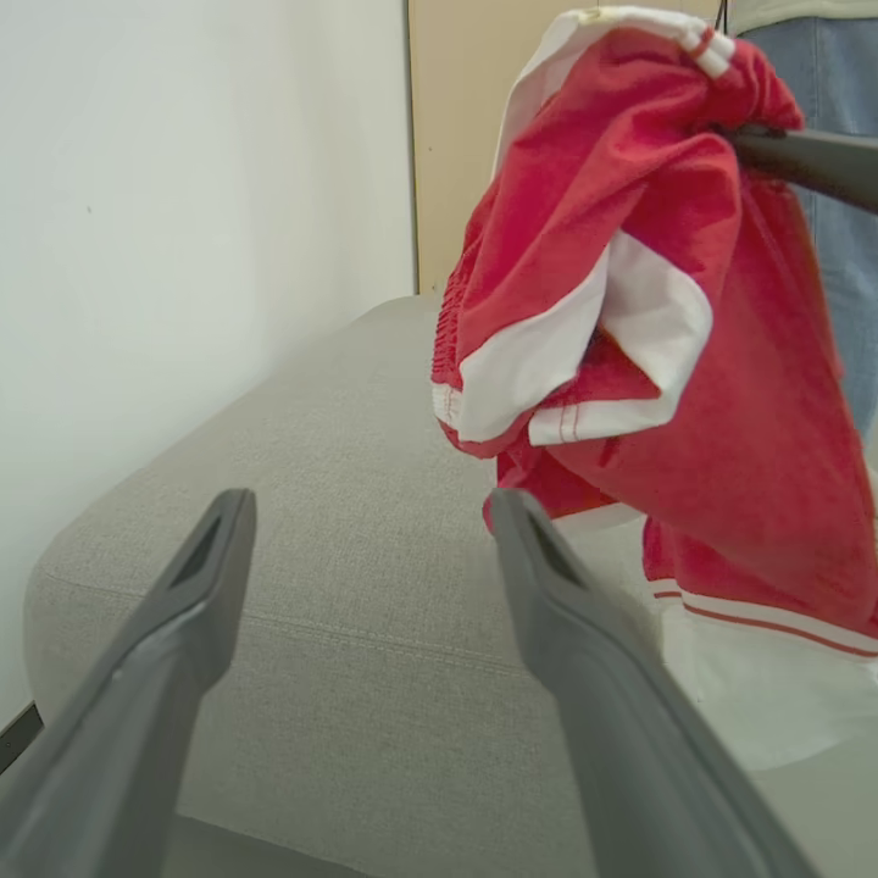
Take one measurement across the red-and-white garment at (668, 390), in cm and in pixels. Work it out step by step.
Real size ≈ 16.0 cm
Edge pixels: (456, 446), (833, 347)
Size in pixels = sqrt((833 - 456)^2 + (446 - 347)^2) = 390 px
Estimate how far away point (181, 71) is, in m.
0.888
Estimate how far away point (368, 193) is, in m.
1.534
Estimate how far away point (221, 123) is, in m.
0.987
